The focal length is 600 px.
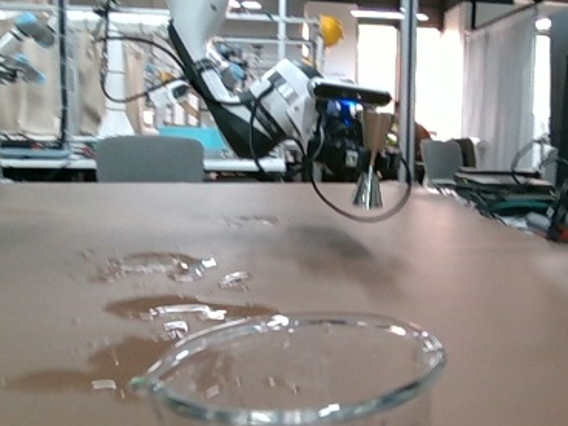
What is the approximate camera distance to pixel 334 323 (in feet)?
0.494

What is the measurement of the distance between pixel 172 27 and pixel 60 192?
30.28 inches

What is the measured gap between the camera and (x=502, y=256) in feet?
2.526

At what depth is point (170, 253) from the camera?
80.1cm

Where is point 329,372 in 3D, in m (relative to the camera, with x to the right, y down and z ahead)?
(0.011, 0.039, 0.146)

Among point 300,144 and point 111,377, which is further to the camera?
point 300,144

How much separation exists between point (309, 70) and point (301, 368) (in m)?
0.693

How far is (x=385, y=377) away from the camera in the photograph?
13.4cm

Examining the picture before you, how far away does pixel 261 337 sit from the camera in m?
0.148

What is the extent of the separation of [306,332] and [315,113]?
0.644 metres

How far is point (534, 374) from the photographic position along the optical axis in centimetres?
40.0

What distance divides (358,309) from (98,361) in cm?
23.0

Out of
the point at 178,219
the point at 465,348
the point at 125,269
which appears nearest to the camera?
the point at 465,348

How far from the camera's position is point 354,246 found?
2.773ft

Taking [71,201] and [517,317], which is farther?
[71,201]

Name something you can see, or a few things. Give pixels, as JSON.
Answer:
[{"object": "beaker", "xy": [289, 377]}]

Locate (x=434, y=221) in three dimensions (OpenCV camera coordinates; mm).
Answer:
(276, 16, 1073)

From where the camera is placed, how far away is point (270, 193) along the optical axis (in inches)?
57.83
